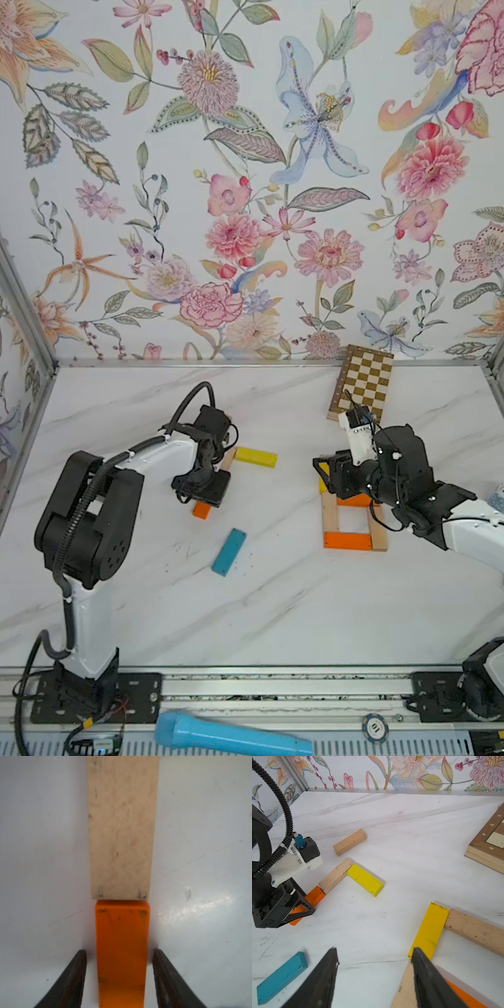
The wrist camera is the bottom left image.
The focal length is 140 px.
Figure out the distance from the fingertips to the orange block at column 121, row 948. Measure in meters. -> Around 0.025 m, I'd say.
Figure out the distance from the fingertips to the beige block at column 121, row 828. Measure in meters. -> Around 0.079 m, I'd say.
